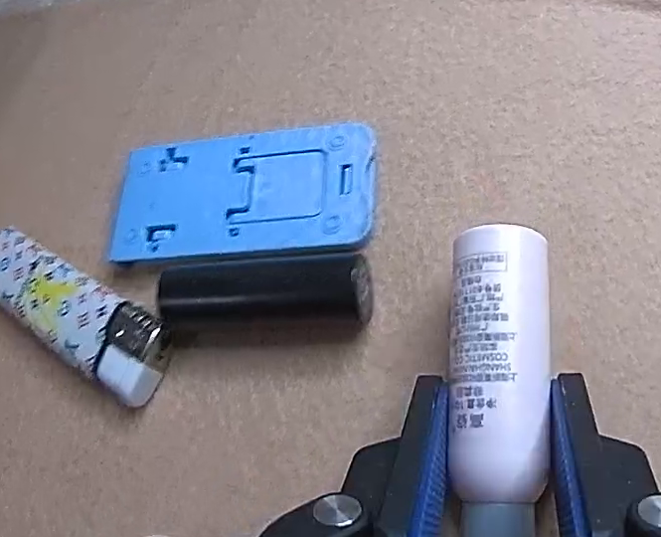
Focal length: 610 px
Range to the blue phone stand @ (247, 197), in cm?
16.2 centimeters
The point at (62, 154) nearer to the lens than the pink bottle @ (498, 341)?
no
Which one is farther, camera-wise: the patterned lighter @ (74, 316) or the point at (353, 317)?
the patterned lighter @ (74, 316)
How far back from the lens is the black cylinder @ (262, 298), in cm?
14.2 centimeters
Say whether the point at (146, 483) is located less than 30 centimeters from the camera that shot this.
yes
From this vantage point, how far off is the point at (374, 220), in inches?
6.1 inches
